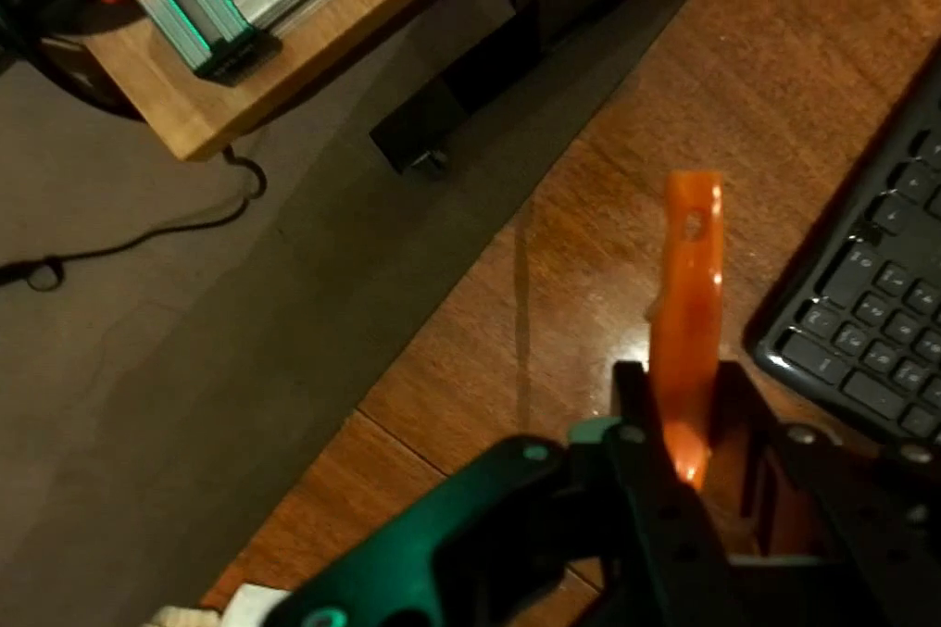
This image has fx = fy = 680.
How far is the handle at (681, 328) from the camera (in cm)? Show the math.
True size ≈ 1.5 cm
Edges: (650, 326), (719, 331)
Size in the image = √((719 − 650)² + (331 − 326)²) = 69 px
Distance = focal length × true size / size in the image = 680 × 1.5 / 69 = 14.8 cm
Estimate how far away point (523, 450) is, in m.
0.12
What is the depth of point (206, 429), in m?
1.20
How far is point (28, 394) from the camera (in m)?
1.19
